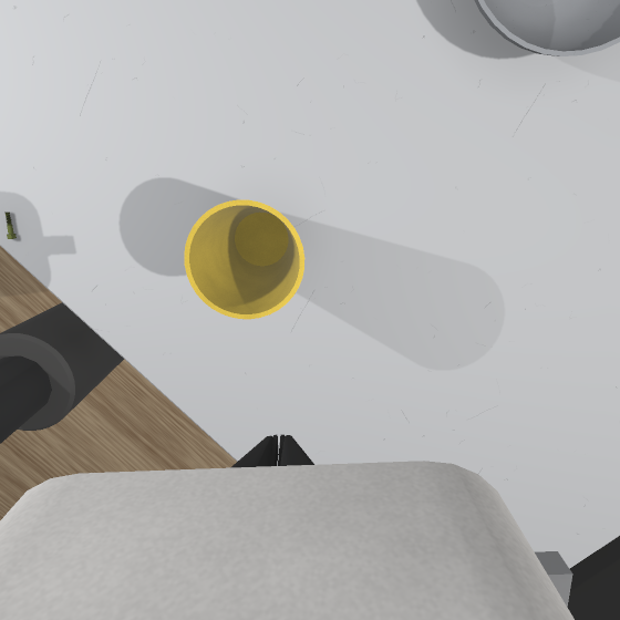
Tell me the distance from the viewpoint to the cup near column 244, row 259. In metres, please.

Approx. 0.379 m.

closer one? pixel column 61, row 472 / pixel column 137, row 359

Pixel column 137, row 359.

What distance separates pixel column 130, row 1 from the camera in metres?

Approx. 0.334 m.

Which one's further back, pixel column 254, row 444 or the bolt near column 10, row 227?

Pixel column 254, row 444.

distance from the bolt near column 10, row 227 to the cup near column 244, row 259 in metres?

Approx. 0.188 m.

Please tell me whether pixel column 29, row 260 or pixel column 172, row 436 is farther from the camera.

Pixel column 172, row 436.

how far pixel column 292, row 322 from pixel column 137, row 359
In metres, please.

Approx. 0.140 m.

